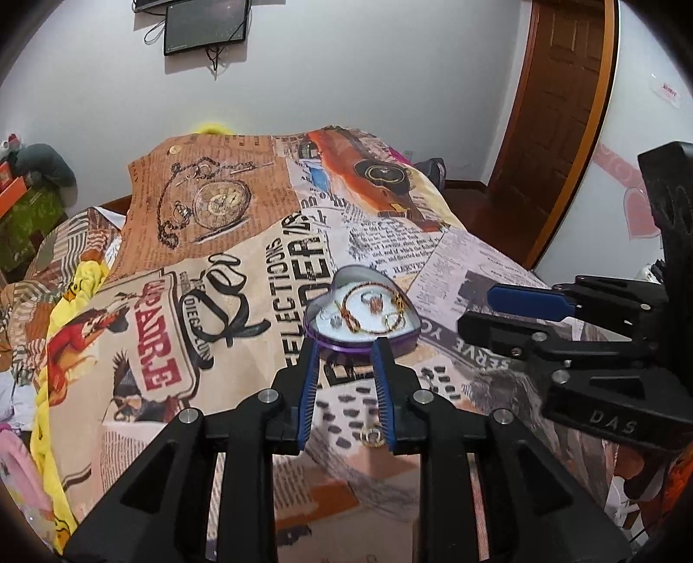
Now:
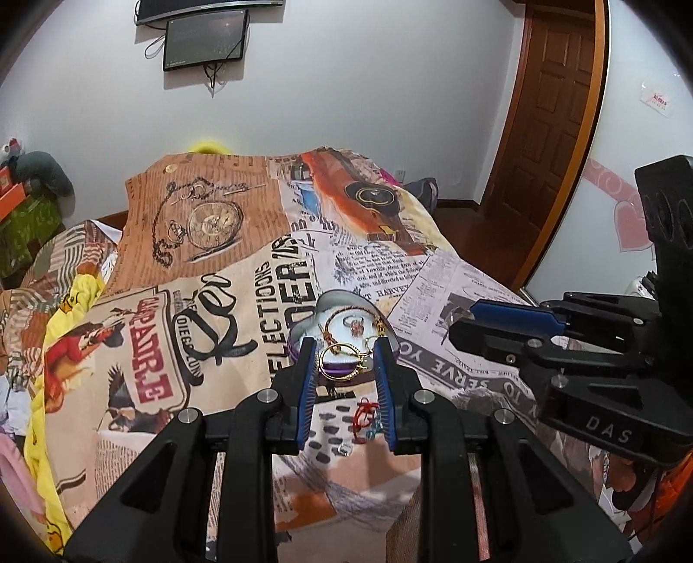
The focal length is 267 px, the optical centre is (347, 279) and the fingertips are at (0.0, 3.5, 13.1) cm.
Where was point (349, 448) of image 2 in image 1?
[370, 433]
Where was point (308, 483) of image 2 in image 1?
[328, 471]
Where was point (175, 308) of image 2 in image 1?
[182, 289]
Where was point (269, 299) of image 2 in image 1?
[281, 276]
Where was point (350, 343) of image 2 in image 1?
[369, 321]
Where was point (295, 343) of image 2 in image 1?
[311, 321]
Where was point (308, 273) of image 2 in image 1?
[321, 249]
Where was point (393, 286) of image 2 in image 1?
[410, 262]
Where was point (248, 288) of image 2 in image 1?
[259, 266]
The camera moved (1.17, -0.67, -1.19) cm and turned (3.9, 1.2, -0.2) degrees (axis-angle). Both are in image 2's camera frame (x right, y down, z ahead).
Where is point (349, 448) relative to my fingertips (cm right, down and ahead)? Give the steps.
Match in image 1: (370, 433)
Lens distortion: too large to triangulate
Depth ≈ 17.3 cm
Right of the camera ≈ 0.1 cm
Down from the camera ≈ 12.9 cm
From the fingertips = (right, down, depth) − fingertips = (0.1, 12.9, 17.3) − (0.0, 3.5, 13.1) = (0.1, 9.4, 4.2) cm
Would the fingertips close on that exact spot? no
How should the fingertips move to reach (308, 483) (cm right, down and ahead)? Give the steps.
Match in image 1: (328, 471)
Lens distortion: too large to triangulate
Depth ≈ 14.4 cm
Right of the camera ≈ -2.7 cm
Down from the camera ≈ 14.3 cm
From the fingertips = (right, down, depth) − fingertips = (-2.7, 14.3, 14.4) − (0.0, 3.5, 13.1) = (-2.7, 10.8, 1.3) cm
Would the fingertips close on that exact spot? no
